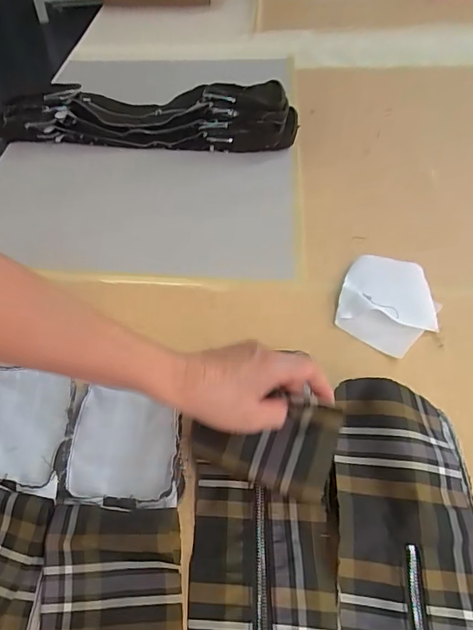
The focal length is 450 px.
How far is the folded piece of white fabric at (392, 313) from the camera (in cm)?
55.5
